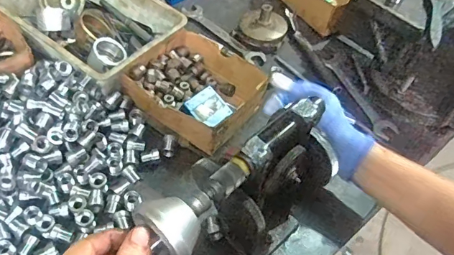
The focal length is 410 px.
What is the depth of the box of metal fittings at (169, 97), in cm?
57.6
